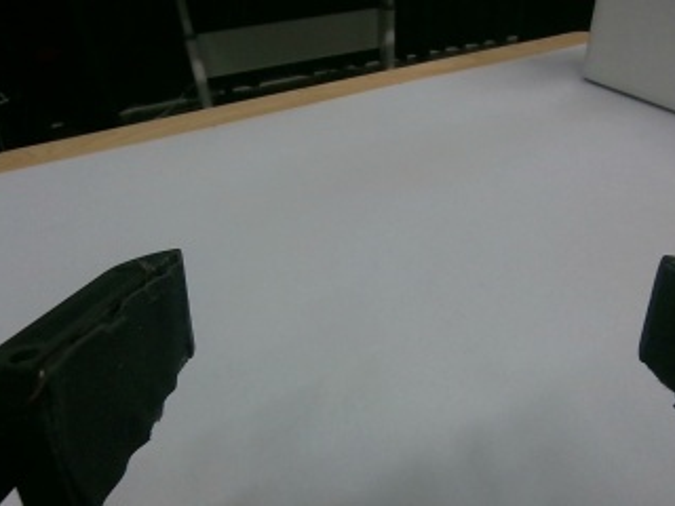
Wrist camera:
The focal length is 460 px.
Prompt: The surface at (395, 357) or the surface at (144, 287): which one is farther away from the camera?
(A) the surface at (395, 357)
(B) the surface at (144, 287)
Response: (A)

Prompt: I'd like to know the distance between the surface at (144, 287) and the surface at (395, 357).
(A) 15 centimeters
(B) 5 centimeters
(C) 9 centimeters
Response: (A)

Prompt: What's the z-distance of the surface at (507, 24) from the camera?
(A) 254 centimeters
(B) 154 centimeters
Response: (A)

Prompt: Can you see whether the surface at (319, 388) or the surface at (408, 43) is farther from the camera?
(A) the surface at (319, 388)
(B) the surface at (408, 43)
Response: (B)

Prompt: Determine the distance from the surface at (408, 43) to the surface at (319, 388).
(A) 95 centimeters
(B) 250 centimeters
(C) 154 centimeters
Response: (B)

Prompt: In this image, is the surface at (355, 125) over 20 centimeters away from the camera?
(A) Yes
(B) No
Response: (A)

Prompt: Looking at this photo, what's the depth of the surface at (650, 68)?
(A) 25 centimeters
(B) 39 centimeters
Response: (B)

